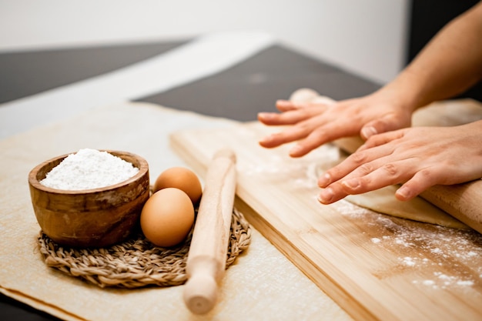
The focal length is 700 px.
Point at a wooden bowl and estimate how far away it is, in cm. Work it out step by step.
Pixel: (90, 207)
Edges: (35, 212), (147, 198)
Size in pixels = √((147 − 35)² + (212 − 198)²) = 113 px
Actual size ≈ 10.0 cm
Distance from the camera = focal length × actual size ÷ size in pixels = 700 × 10.0 ÷ 113 = 61.9 cm
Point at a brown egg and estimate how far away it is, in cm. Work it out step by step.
Pixel: (167, 217)
Edges: (156, 245), (178, 188)
Size in pixels = √((178 − 156)² + (245 − 188)²) = 61 px
Actual size ≈ 5.5 cm
Distance from the camera = focal length × actual size ÷ size in pixels = 700 × 5.5 ÷ 61 = 63.1 cm
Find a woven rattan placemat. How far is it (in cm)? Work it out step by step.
Pixel: (135, 259)
Edges: (48, 265), (248, 245)
Size in pixels = √((248 − 48)² + (265 − 245)²) = 201 px
Actual size ≈ 18.1 cm
Distance from the camera = focal length × actual size ÷ size in pixels = 700 × 18.1 ÷ 201 = 63.0 cm
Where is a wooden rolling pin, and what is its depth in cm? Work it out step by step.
Pixel: (211, 234)
Edges: (197, 312), (226, 149)
Size in pixels = √((226 − 197)² + (312 − 149)²) = 166 px
Actual size ≈ 14.4 cm
Distance from the camera = focal length × actual size ÷ size in pixels = 700 × 14.4 ÷ 166 = 60.7 cm
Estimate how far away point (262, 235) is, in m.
0.726
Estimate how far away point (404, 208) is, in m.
0.735
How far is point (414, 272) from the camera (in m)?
0.624
